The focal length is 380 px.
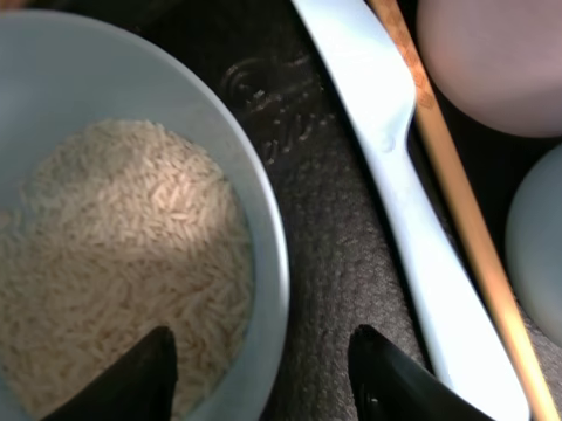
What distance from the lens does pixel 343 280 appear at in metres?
0.123

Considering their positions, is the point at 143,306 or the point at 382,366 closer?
the point at 382,366

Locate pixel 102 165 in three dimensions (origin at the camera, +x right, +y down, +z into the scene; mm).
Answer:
(-54, -14, 111)

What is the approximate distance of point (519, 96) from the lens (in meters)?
0.105

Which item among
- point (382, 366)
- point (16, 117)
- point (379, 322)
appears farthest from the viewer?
point (379, 322)

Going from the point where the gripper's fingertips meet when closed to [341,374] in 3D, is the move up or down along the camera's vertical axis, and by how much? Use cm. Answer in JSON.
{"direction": "down", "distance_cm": 1.9}

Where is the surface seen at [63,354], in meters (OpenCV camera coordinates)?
(-0.064, 0.042, 0.108)

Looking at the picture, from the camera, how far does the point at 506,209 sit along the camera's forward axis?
0.121 m

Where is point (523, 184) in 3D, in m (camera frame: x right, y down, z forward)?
(0.073, -0.008, 0.117)

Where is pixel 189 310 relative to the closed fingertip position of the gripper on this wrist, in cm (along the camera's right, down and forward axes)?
(-2.1, -0.5, 1.3)

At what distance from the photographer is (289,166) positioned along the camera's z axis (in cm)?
12.6

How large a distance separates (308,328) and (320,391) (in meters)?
0.020

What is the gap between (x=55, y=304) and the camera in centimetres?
10.9

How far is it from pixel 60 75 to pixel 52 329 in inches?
2.85

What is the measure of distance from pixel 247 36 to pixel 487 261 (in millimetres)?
105

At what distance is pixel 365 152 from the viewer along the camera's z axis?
0.120 meters

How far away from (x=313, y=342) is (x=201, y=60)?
10.1cm

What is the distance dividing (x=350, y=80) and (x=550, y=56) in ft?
0.166

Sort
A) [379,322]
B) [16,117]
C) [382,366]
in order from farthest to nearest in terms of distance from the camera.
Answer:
[379,322] > [16,117] > [382,366]

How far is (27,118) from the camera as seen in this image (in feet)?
0.340

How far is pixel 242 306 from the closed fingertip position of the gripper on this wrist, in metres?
0.016

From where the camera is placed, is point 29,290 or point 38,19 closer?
point 38,19

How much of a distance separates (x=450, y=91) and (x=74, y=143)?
0.116 m

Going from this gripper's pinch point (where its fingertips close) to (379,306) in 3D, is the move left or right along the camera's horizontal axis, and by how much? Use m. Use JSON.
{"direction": "right", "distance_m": 0.037}

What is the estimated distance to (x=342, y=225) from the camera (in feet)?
0.408

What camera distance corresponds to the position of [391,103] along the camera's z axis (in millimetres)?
119
